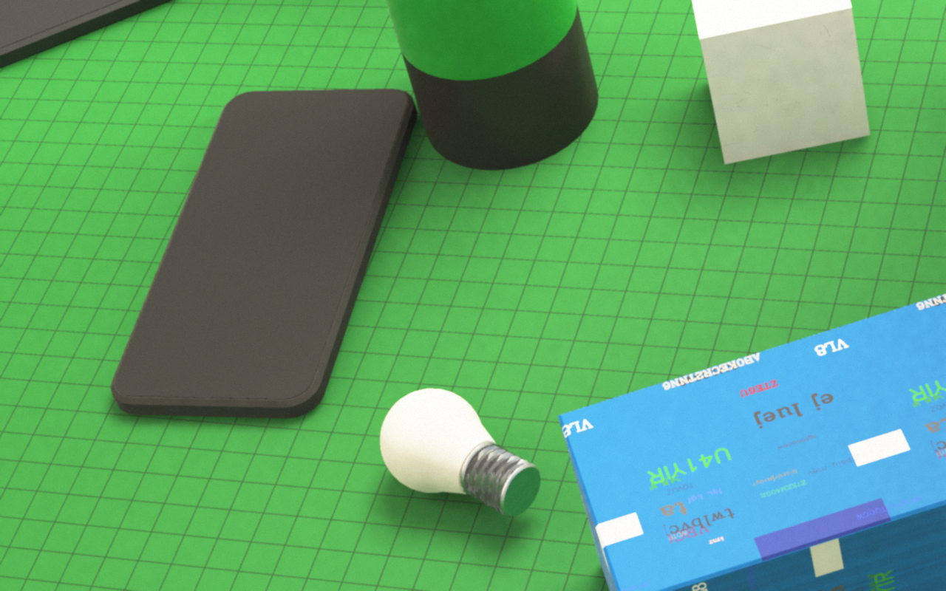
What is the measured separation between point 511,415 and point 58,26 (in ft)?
0.90

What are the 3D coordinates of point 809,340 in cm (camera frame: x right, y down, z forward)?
(8.9, 1.2, 68.0)

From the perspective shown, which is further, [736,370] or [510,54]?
[510,54]

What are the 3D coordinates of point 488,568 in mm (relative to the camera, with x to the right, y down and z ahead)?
(4, 78, 733)

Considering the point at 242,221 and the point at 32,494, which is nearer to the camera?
the point at 32,494

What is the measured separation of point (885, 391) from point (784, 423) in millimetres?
27

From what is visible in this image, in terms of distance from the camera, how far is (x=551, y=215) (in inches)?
32.69

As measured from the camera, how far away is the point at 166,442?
796mm

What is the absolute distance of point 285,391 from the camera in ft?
2.59

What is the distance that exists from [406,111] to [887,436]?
272 millimetres

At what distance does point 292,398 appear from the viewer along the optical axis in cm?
78.6

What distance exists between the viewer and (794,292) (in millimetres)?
783

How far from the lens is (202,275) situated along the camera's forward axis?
0.83 meters

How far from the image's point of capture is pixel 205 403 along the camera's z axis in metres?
0.79

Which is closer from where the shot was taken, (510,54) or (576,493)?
(576,493)

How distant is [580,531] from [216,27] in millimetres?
290

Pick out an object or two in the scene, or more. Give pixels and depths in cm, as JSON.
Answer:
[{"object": "bulb", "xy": [454, 453], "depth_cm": 73.5}, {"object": "phone", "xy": [267, 255], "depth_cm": 83.4}]

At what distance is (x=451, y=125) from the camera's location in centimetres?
84.3
